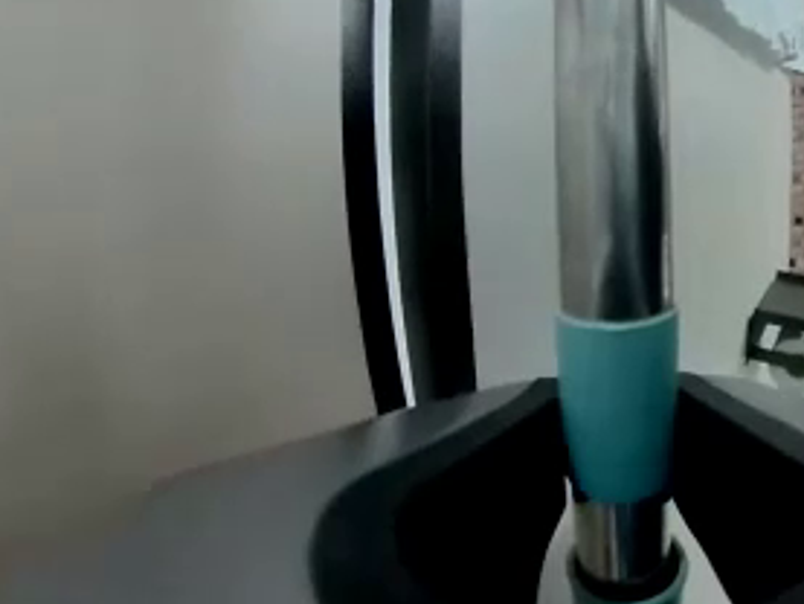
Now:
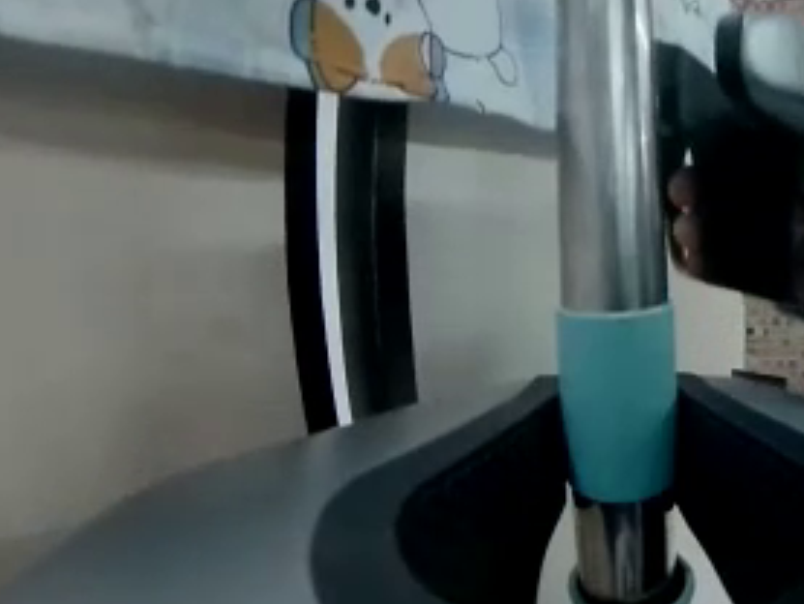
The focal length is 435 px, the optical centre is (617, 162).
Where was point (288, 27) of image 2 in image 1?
out of view
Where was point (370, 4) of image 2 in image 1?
out of view
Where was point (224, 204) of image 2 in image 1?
out of view
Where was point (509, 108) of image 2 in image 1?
out of view
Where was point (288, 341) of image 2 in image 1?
[332, 49]
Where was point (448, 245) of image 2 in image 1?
out of view
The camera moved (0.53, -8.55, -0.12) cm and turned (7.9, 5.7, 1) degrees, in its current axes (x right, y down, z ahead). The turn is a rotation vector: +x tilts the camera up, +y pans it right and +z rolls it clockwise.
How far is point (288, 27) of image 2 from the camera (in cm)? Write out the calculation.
Same point in image 1: out of view, so can't triangulate
Estimated depth ~ 10.6 cm
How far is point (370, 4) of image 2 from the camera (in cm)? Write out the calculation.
Same point in image 1: out of view, so can't triangulate
Estimated depth ~ 13.0 cm
